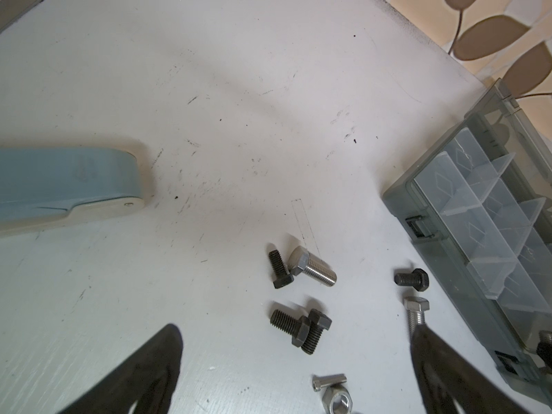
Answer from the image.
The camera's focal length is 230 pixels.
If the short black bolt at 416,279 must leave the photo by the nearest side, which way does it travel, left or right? right
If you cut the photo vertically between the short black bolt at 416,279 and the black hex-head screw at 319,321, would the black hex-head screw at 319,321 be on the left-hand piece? yes
